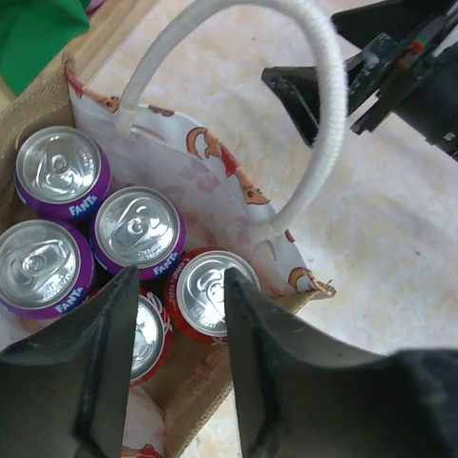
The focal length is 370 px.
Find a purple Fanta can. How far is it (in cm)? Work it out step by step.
Pixel: (63, 171)
Endpoints: (15, 173), (110, 173)
Apparent size = 110 - 15 = 95 px
Actual size ≈ 5.9 cm
Depth = focal length × actual size / apparent size = 370 × 5.9 / 95 = 23.0 cm
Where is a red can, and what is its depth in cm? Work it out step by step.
Pixel: (195, 285)
Endpoints: (183, 333), (231, 253)
Apparent size = √((231 - 183)² + (333 - 253)²) = 93 px
Actual size ≈ 6.0 cm
Depth = focal length × actual size / apparent size = 370 × 6.0 / 93 = 23.9 cm
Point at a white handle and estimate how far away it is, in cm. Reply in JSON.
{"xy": [309, 16], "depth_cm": 12.8}
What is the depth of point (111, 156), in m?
0.274
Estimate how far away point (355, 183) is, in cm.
39.2
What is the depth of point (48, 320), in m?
0.241
